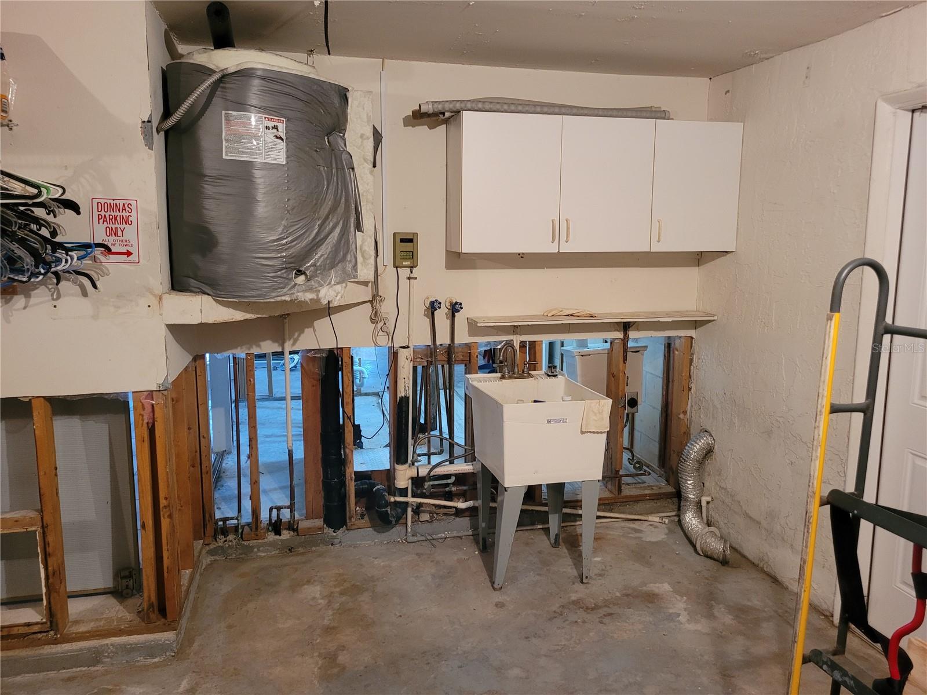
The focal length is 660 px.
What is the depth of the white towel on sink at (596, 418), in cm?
280.1
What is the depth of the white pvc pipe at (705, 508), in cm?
356.8
